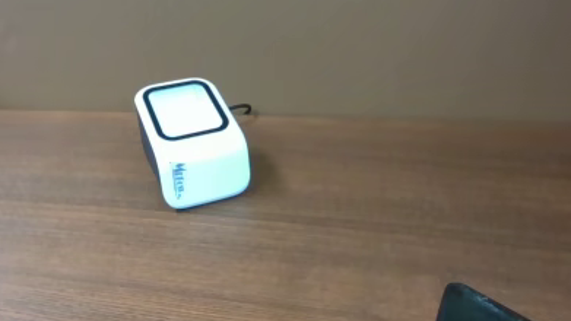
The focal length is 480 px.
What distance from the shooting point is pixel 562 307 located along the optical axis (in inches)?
14.22

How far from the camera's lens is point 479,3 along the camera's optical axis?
1.823ft

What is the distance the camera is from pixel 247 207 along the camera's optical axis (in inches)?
17.93

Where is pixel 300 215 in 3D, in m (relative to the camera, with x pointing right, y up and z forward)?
(0.011, -0.049, 0.446)

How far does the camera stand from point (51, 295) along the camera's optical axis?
0.346m

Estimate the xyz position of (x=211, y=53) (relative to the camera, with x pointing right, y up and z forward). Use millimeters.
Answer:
(-98, 140, 605)

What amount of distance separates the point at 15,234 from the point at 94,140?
0.191 metres

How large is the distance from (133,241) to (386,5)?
0.386 m

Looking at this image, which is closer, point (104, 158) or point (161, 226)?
point (161, 226)

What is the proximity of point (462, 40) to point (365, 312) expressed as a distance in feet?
1.205

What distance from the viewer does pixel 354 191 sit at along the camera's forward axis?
48.2 cm

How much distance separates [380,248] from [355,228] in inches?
1.21

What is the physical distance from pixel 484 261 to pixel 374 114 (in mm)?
274

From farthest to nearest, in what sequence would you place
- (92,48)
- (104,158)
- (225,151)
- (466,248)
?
1. (92,48)
2. (104,158)
3. (225,151)
4. (466,248)

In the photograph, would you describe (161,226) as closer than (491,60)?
Yes

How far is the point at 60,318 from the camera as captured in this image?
327 millimetres

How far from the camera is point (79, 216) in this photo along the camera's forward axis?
43.3 cm

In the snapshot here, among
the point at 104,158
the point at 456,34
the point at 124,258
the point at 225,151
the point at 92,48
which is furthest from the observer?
the point at 92,48

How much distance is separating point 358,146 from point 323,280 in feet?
0.745

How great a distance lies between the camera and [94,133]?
0.595 m

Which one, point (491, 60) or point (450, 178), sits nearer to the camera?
point (450, 178)

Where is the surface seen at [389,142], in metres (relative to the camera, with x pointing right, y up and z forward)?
(0.116, 0.022, 0.573)

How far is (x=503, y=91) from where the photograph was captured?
1.987 ft
